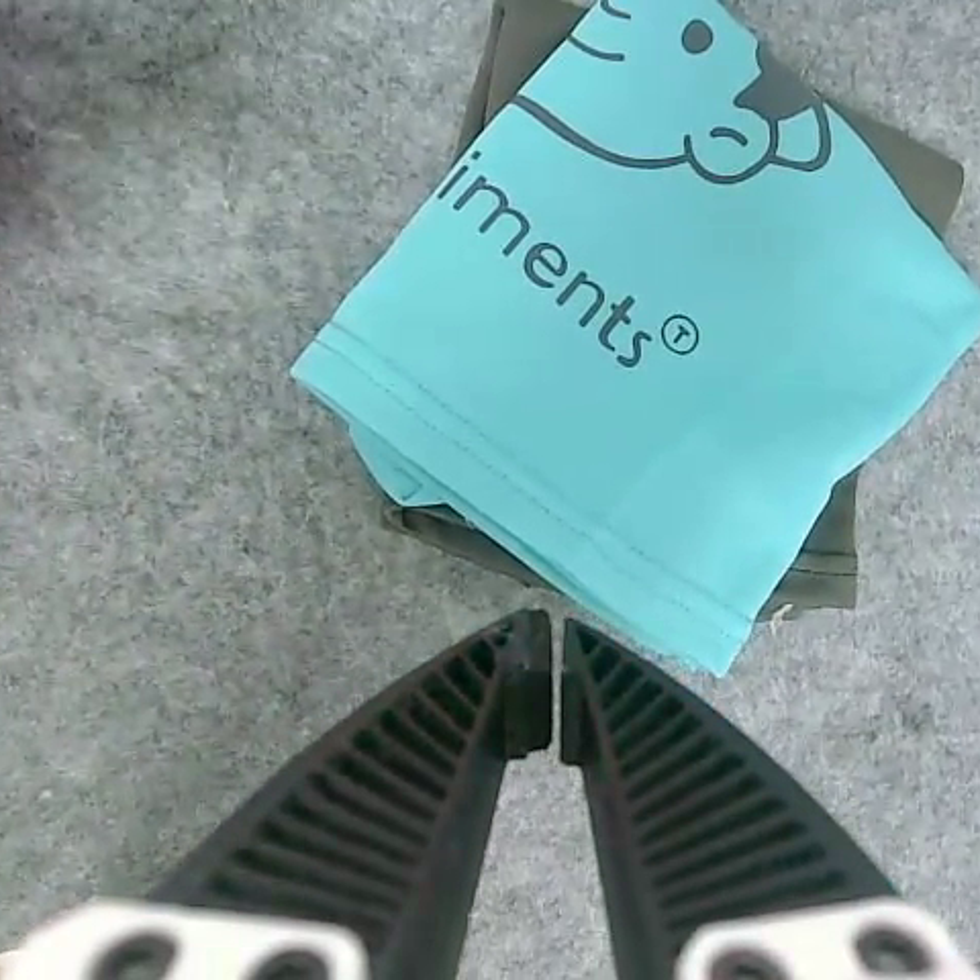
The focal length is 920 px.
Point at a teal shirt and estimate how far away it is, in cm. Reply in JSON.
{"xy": [660, 348], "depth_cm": 26.6}
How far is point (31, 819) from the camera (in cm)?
26.2
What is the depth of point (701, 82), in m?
0.270
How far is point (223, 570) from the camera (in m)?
0.273
